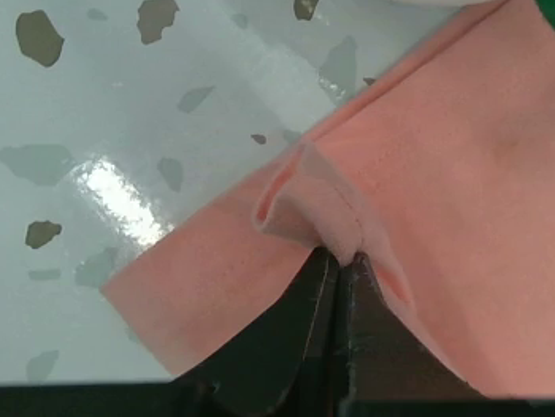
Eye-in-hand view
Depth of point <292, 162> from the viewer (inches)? 8.1 inches
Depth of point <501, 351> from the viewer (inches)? 8.1 inches
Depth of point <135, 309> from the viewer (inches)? 8.6 inches
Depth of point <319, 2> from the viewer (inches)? 8.0 inches
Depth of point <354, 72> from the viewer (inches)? 8.0 inches
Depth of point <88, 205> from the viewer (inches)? 8.6 inches
